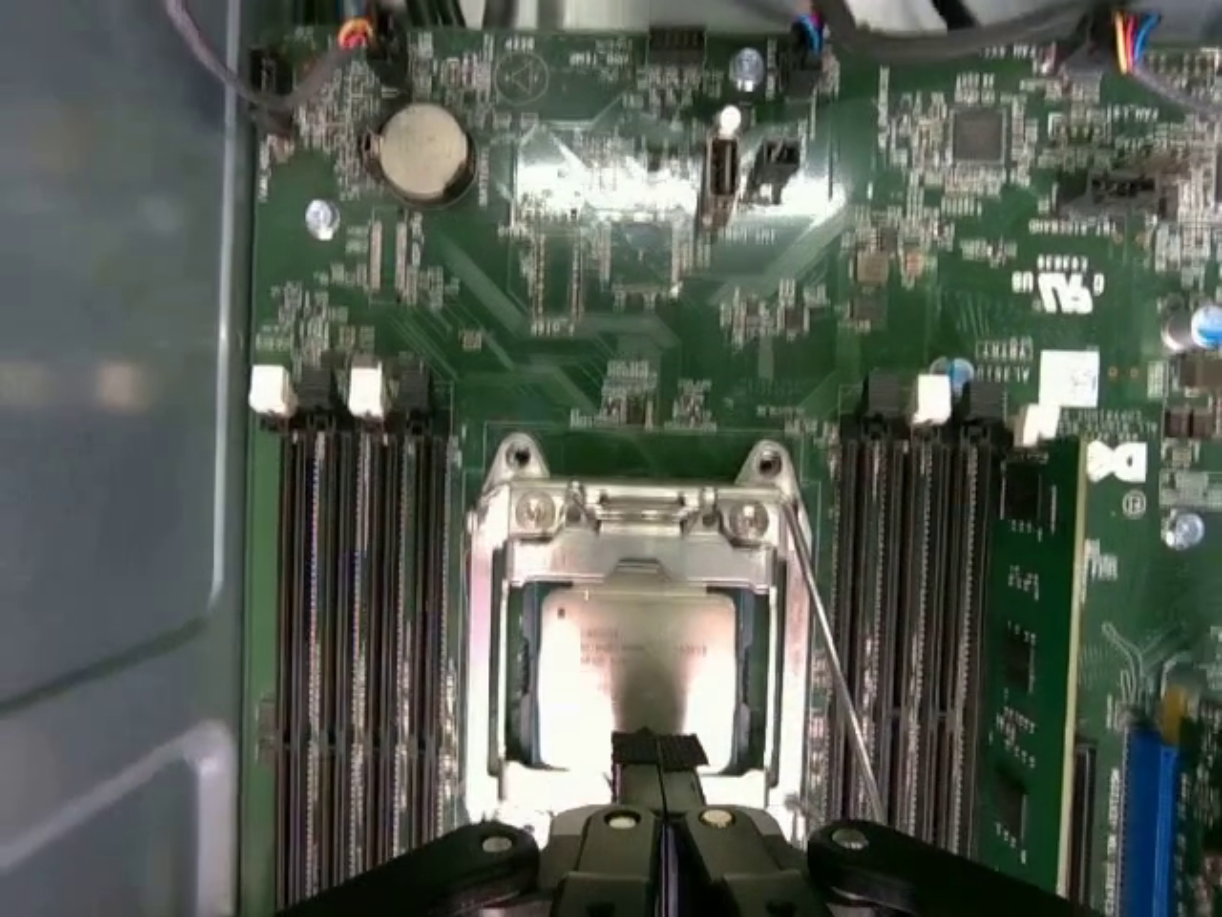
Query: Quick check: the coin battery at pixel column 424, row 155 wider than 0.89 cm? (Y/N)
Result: Y
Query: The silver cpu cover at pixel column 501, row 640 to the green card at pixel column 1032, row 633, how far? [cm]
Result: 11 cm
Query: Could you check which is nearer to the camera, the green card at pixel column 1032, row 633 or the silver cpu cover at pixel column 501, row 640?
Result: The green card
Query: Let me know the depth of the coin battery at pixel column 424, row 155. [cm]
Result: 16 cm
